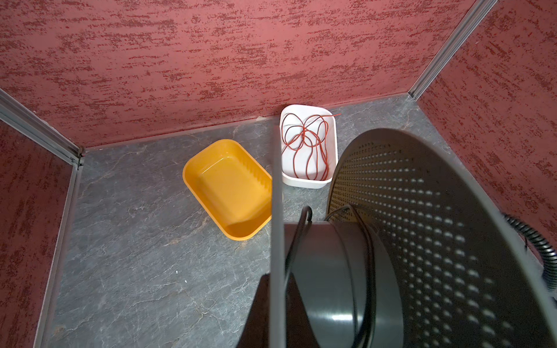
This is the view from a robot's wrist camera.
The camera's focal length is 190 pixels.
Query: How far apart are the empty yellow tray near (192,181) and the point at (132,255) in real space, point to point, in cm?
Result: around 20.3 cm
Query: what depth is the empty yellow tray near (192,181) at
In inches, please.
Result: around 20.1 in
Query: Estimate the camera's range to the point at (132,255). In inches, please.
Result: around 17.7 in
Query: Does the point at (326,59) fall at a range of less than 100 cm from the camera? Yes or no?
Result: yes
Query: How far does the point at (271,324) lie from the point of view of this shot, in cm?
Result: around 5.7 cm
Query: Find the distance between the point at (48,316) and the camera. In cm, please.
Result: around 39.6 cm
